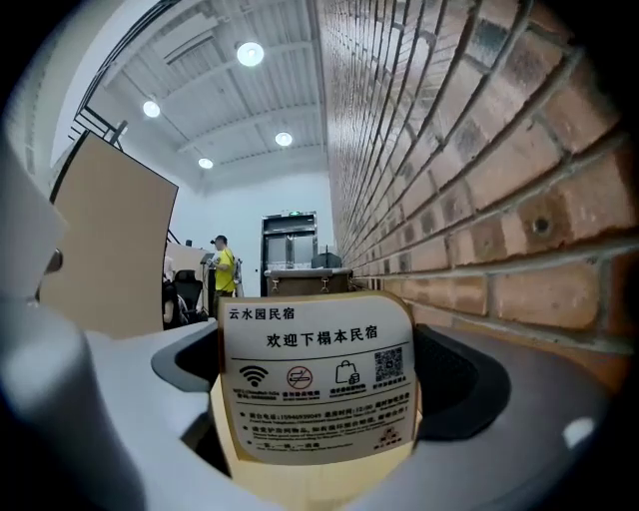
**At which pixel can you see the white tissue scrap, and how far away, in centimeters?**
I'd need a view that shows the white tissue scrap, and this one doesn't.

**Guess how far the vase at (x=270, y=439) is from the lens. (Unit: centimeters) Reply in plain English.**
I can't find the vase in this picture.

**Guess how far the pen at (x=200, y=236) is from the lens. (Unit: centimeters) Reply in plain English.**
This photo doesn't show any pen.

